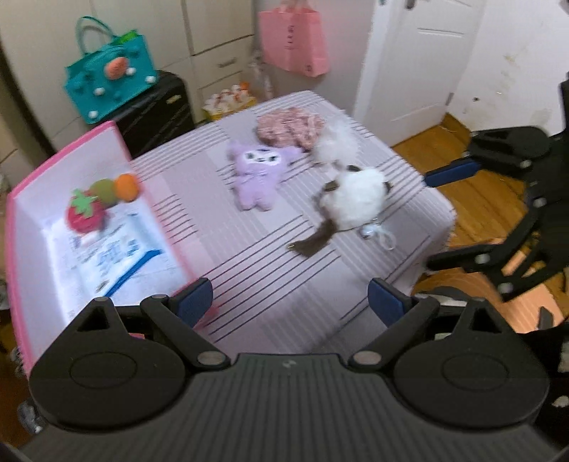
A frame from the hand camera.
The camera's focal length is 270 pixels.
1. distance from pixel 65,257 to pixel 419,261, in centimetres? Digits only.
50.7
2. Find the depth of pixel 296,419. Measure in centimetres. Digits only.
3.8
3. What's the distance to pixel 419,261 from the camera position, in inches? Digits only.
12.6
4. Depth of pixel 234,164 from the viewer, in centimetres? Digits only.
39.7
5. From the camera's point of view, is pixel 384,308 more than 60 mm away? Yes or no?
Yes
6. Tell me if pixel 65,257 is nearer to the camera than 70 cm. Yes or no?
Yes
